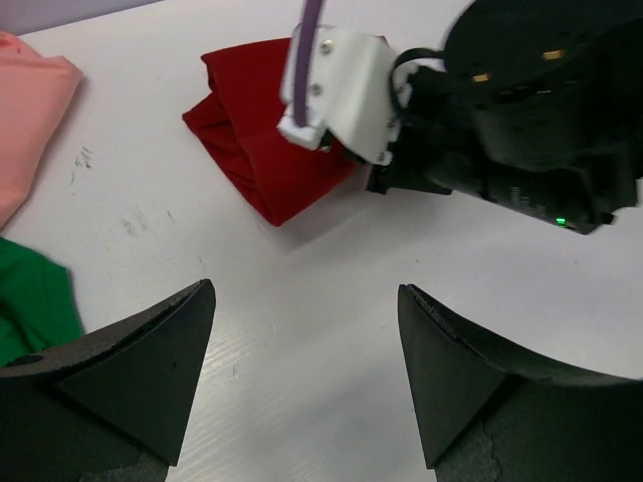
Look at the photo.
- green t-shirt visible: yes
